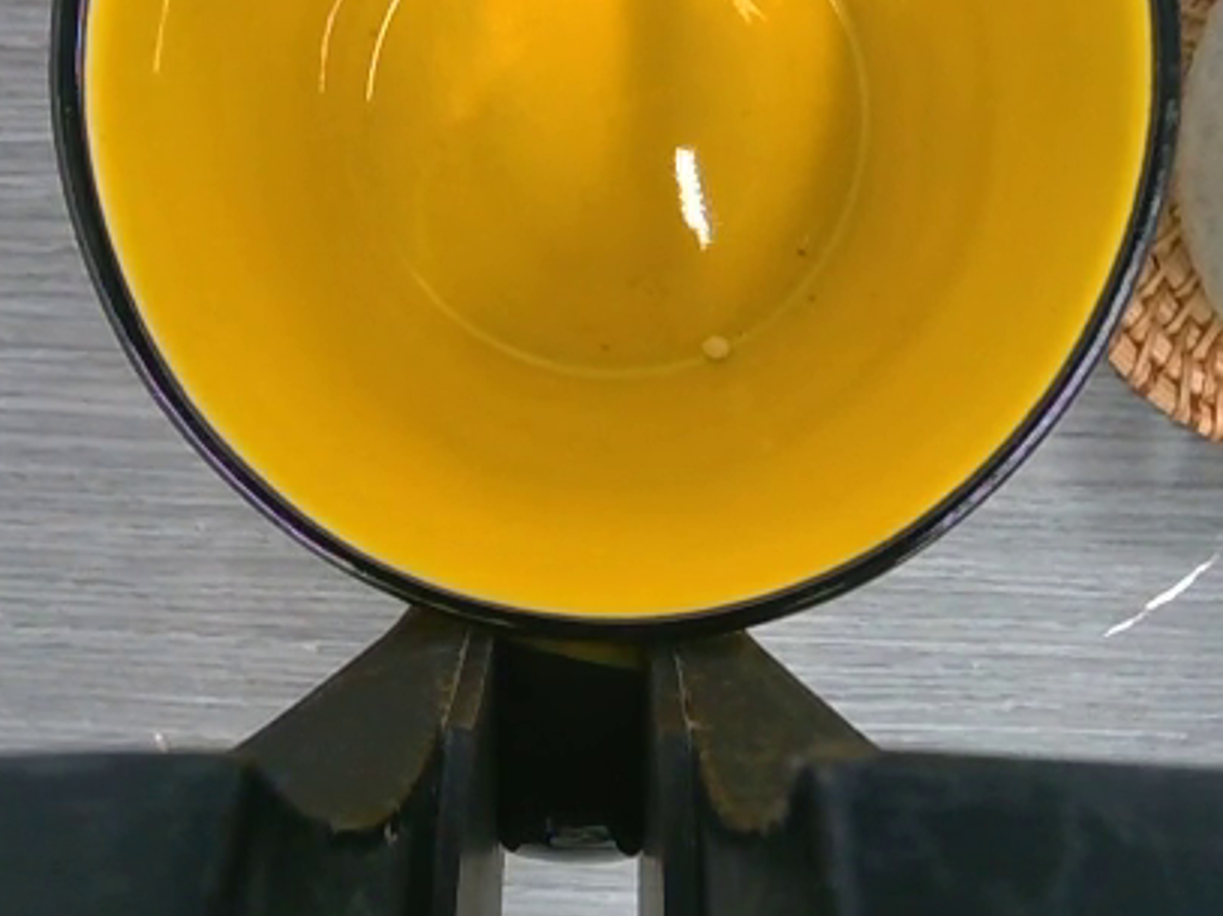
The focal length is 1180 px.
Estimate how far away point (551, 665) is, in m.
0.107
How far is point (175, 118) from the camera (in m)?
0.105
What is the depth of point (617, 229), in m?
0.152
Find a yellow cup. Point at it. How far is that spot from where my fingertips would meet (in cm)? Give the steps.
Where the fingertips would meet: pixel (562, 559), depth: about 14.9 cm
Yellow cup: pixel (617, 118), depth: about 15.0 cm
Ahead = object depth - fingertip depth = 15.0 - 14.9 = 0.1 cm
Right of the fingertips: about 0.7 cm
Down from the fingertips: about -5.6 cm
Total distance = sqrt(ahead^2 + right^2 + down^2) = sqrt(0.1^2 + 0.7^2 + (-5.6)^2) = 5.6 cm
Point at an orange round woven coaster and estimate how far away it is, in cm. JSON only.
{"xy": [1176, 352], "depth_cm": 20.1}
